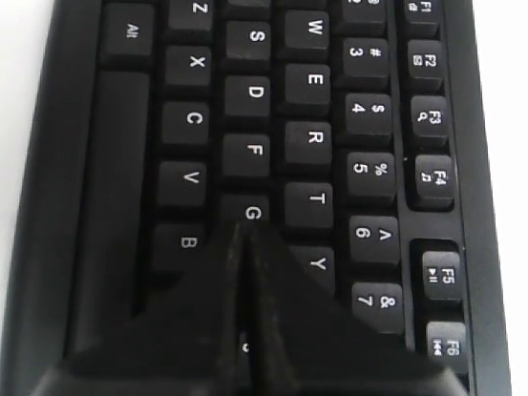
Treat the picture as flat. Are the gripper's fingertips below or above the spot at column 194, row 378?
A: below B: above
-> B
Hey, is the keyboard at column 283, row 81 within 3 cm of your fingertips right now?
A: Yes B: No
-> B
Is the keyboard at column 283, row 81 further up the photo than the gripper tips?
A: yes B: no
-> A
